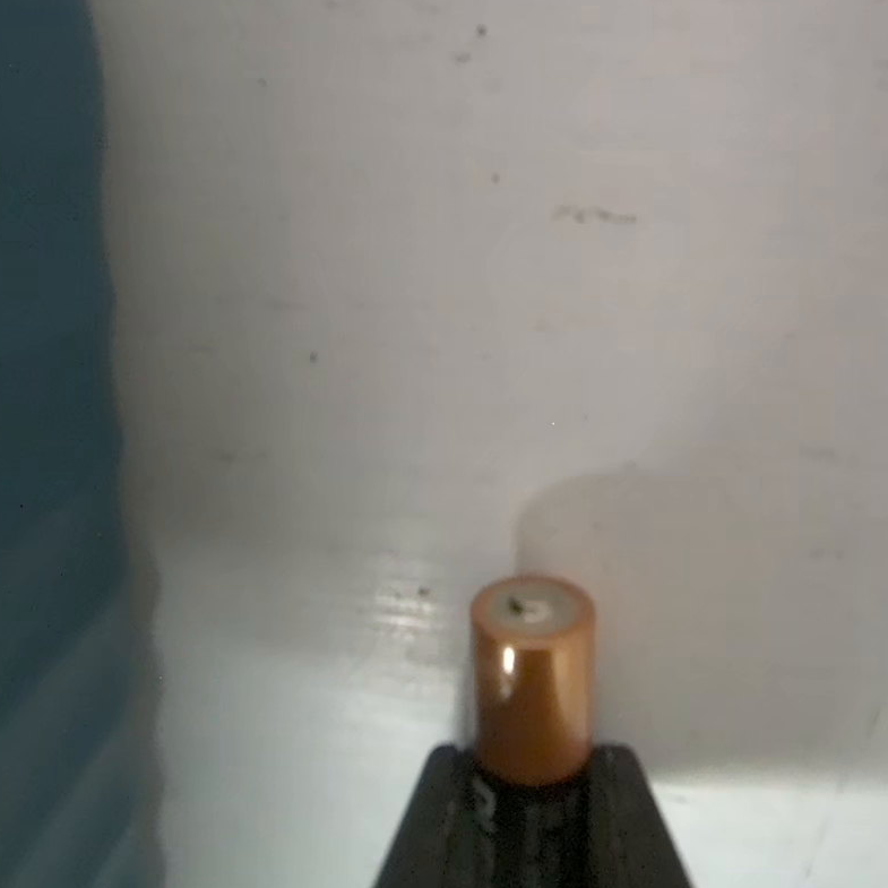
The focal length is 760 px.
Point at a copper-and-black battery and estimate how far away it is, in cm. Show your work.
Position in the image: (533, 679)
Opposite edges: (473, 801), (587, 801)
Apparent span = 587 - 473 = 114 px
Real span ≈ 1.3 cm
Depth = focal length × real span / apparent span = 760 × 1.3 / 114 = 8.7 cm
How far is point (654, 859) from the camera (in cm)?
7.4
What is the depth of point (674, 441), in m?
0.085
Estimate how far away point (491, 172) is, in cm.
7.8
